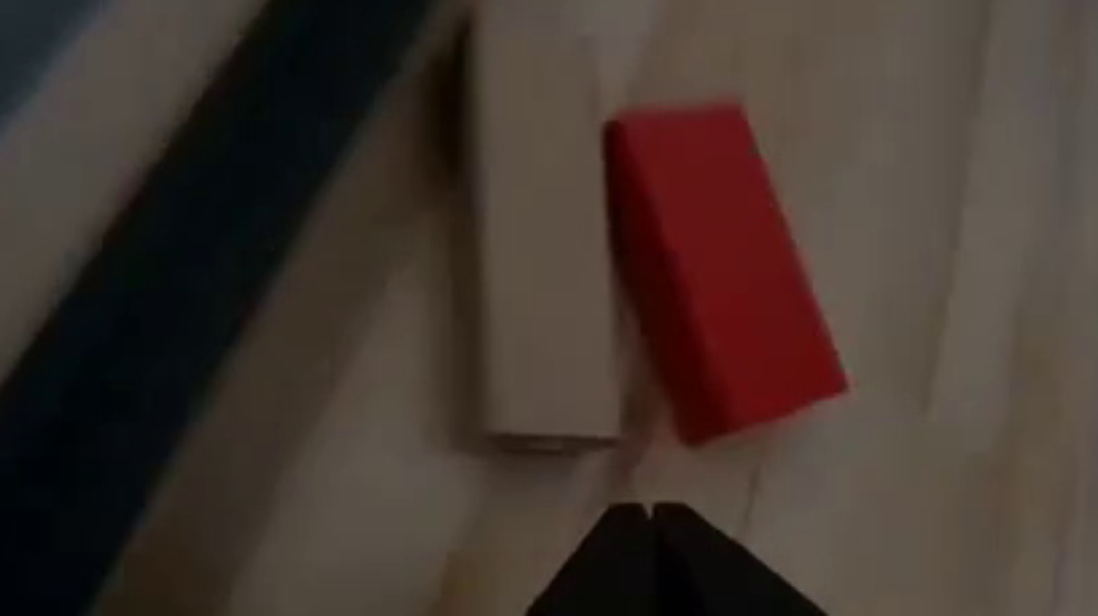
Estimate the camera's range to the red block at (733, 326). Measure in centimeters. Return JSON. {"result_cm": 15.7}
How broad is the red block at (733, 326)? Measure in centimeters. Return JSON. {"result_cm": 3.3}
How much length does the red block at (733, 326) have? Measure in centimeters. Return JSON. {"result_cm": 6.0}
